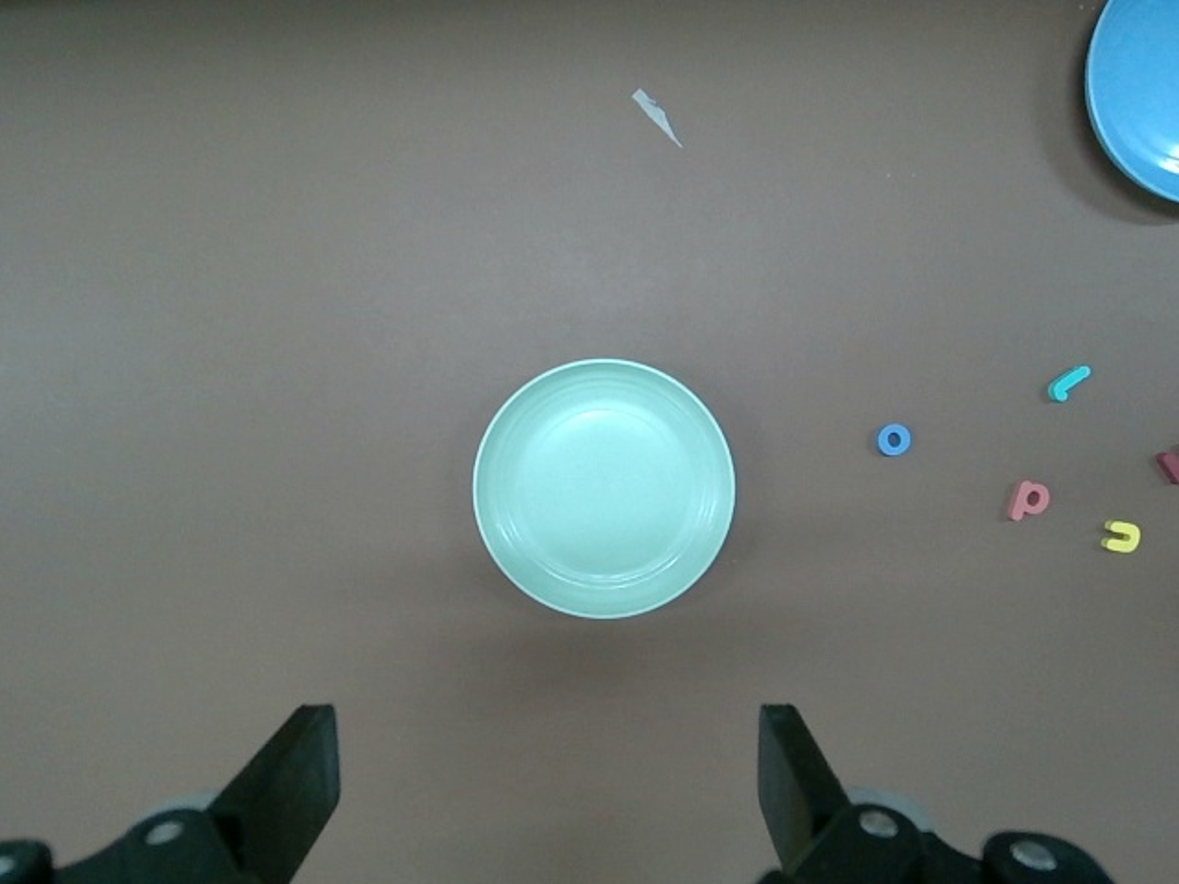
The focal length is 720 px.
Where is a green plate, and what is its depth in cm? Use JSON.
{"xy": [605, 487], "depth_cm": 56.0}
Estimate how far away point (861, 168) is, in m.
0.540
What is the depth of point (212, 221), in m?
0.549
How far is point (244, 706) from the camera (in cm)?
58.2
